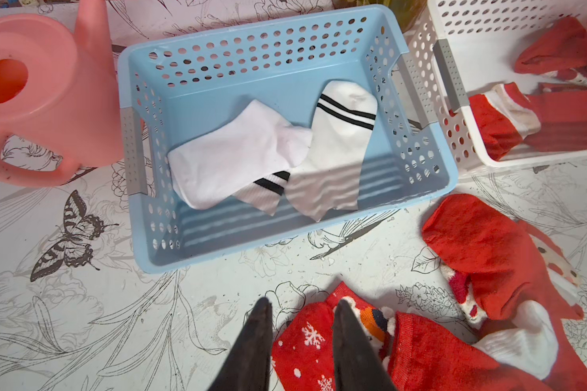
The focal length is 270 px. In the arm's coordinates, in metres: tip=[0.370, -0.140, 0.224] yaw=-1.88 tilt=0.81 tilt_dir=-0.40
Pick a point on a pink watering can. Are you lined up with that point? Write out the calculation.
Pink watering can: pixel (31, 78)
Spot straight below the gripper: (286, 280)
Gap right in the picture ≈ -0.208 m
Gap up in the picture ≈ 0.147 m
Picture right, in the arm's axes = (cos(yaw), sin(yaw)) = (cos(-1.88), sin(-1.88)) = (-0.304, -0.953)
Picture up, in the arm's axes = (-sin(yaw), cos(yaw)) = (0.953, -0.304)
Move = gap right × picture right + gap up × picture up = -0.208 × (-0.304, -0.953) + 0.147 × (0.953, -0.304) = (0.203, 0.154) m
New position = tip + move = (0.370, -0.140) + (0.203, 0.154) = (0.573, 0.014) m
Distance to move = √(0.203² + 0.154²) = 0.255 m
Lined up (within 0.02 m)? 0.255 ≥ 0.02, so no
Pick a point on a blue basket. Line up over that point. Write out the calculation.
Blue basket: pixel (191, 78)
Spot straight below the gripper: (286, 280)
Gap right in the picture ≈ -0.119 m
Gap up in the picture ≈ 0.216 m
Picture right, in the arm's axes = (cos(yaw), sin(yaw)) = (cos(-1.88), sin(-1.88)) = (-0.304, -0.953)
Picture up, in the arm's axes = (-sin(yaw), cos(yaw)) = (0.953, -0.304)
Move = gap right × picture right + gap up × picture up = -0.119 × (-0.304, -0.953) + 0.216 × (0.953, -0.304) = (0.242, 0.048) m
New position = tip + move = (0.370, -0.140) + (0.242, 0.048) = (0.612, -0.092) m
Distance to move = √(0.242² + 0.048²) = 0.247 m
Lined up to begin with (within 0.02 m)? 0.247 ≥ 0.02, so no
